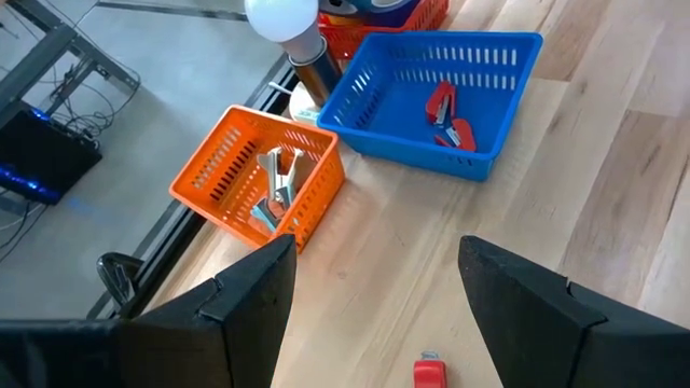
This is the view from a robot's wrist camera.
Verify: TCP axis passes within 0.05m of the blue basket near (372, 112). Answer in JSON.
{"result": true}
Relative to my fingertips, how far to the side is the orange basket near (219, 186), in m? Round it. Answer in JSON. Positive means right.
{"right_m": -0.15}
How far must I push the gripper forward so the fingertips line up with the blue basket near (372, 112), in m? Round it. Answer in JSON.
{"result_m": 0.26}
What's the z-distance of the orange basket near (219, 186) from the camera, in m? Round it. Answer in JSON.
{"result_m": 0.38}
